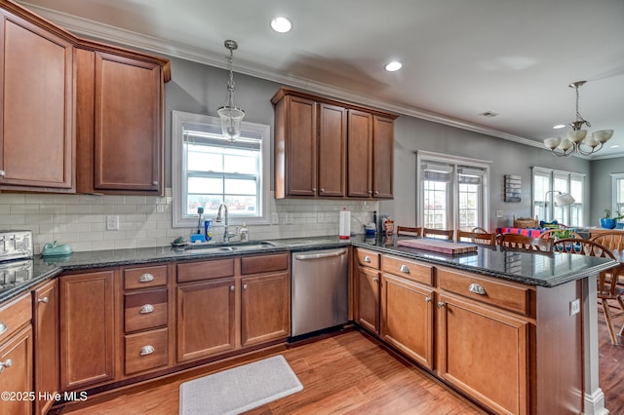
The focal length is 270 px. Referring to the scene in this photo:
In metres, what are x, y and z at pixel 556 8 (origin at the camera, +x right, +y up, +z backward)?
(1.78, 1.45, -2.00)

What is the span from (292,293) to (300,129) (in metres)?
1.66

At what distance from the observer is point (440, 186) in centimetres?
460

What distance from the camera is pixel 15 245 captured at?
6.06 ft

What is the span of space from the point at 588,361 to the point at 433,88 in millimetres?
3024

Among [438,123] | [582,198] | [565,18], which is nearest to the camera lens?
[565,18]

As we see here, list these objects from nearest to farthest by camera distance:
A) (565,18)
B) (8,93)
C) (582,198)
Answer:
(8,93) < (565,18) < (582,198)

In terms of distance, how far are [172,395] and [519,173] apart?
22.2 ft

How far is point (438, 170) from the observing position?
4.52 m

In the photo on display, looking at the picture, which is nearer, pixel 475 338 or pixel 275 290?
pixel 475 338

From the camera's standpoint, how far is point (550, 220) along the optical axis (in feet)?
20.7

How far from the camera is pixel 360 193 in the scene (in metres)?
3.26

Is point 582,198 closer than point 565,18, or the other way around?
point 565,18

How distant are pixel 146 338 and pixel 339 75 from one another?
3099mm

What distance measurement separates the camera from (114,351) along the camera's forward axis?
6.22 ft

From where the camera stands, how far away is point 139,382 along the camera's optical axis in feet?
6.66

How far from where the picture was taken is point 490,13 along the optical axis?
6.82ft

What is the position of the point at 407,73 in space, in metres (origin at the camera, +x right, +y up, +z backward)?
(1.06, 1.50, -3.08)

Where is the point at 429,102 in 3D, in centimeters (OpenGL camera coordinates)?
(168, 150, -392)

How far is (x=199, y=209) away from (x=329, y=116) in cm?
169

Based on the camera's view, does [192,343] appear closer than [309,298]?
Yes

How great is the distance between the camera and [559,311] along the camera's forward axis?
151cm

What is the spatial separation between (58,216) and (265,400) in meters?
2.13
